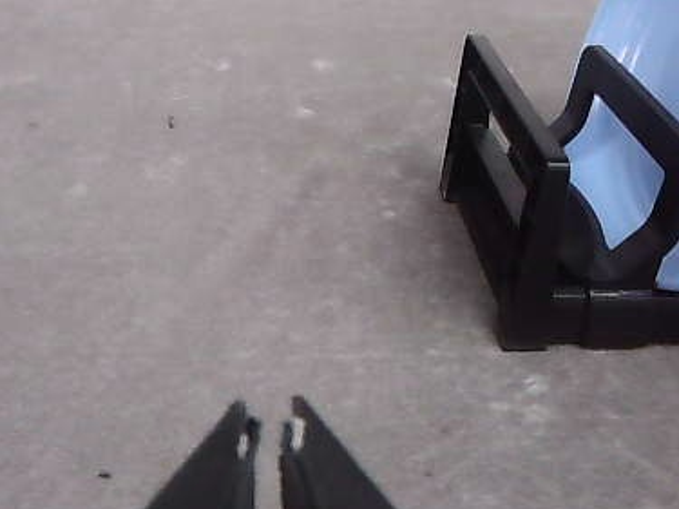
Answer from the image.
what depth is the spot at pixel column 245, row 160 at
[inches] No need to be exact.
Around 17 in.
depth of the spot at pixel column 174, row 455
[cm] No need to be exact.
Around 26 cm.
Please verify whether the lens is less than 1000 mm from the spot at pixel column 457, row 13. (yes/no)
Yes.
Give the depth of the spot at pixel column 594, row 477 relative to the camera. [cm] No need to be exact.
Around 27 cm.
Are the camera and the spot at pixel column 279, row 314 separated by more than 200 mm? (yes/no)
Yes.
